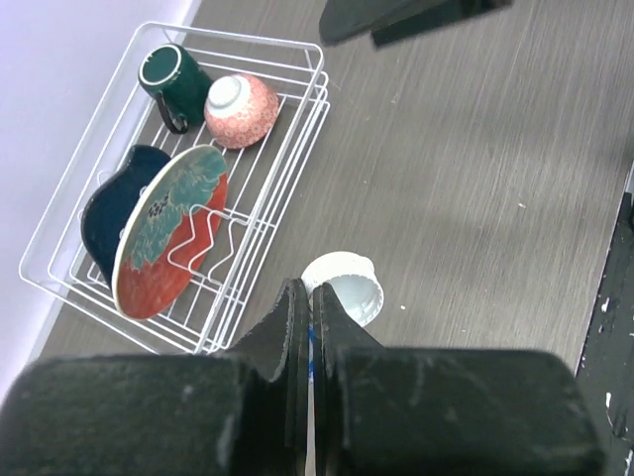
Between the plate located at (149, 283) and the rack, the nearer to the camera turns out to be the plate.
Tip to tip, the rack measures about 518 mm.
